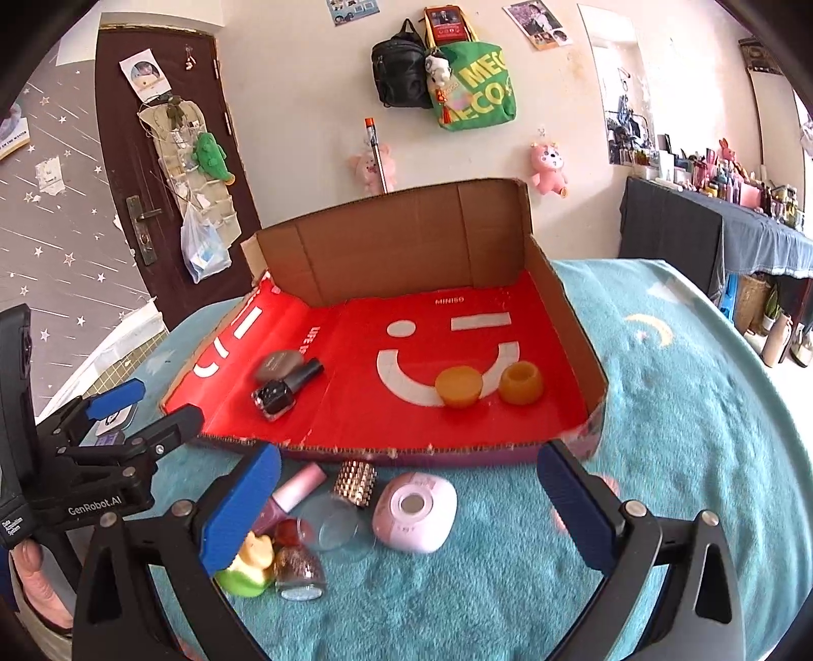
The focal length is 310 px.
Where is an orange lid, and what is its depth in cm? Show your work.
Pixel: (459, 386)
Opposite edges: (435, 387), (482, 387)
Size in the image = 482 − 435 = 47 px
Real size ≈ 3.6 cm
Depth = focal length × real size / size in the image = 310 × 3.6 / 47 = 23.7 cm
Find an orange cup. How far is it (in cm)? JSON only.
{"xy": [518, 382], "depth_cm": 22.2}
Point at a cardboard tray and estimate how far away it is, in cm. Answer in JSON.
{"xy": [559, 304], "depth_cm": 22.0}
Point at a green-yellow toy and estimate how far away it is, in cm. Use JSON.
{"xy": [247, 564], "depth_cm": 13.2}
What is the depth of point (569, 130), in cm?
96.0
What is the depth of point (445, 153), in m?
1.120
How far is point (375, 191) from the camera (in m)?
1.178
